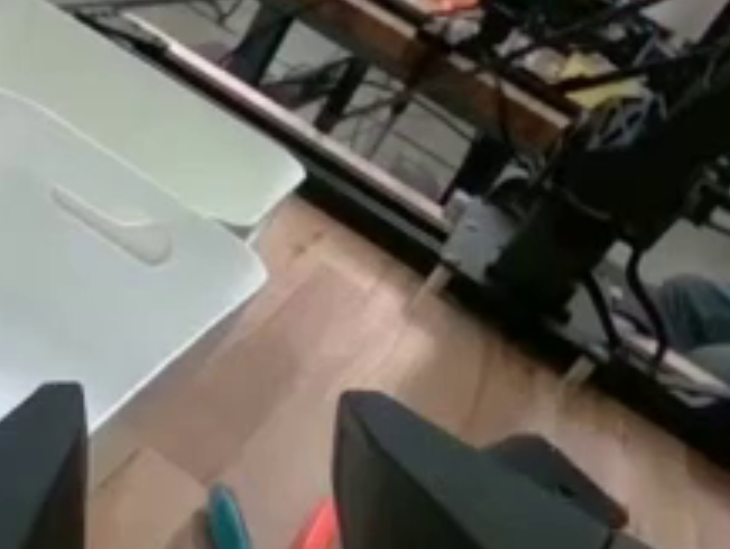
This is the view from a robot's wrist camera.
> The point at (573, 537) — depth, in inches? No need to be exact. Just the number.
3
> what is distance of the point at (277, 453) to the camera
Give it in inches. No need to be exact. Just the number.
18
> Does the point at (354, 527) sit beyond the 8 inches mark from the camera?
nope
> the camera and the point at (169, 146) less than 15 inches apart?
nope
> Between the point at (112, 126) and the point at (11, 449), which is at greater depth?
point at (112, 126)
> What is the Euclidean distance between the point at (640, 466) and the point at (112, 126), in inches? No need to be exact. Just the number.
15
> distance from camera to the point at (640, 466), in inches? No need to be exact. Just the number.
27
